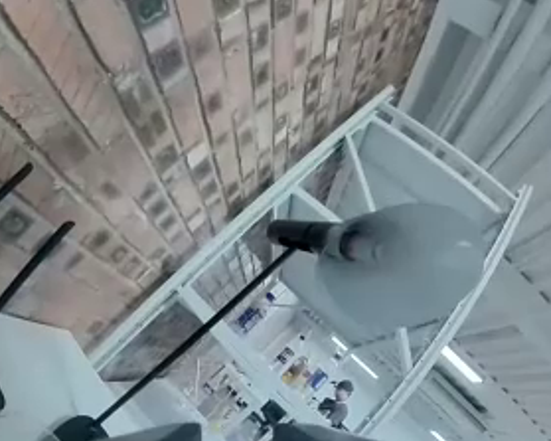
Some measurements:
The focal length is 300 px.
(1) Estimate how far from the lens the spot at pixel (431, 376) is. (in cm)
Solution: Maybe 424.2 cm.
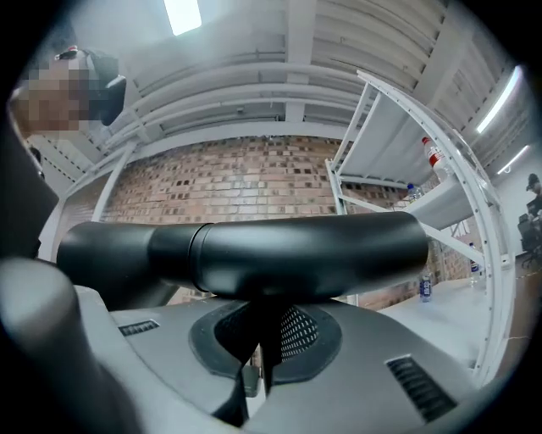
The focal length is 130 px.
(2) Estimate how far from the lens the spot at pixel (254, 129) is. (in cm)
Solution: Maybe 112.3 cm.
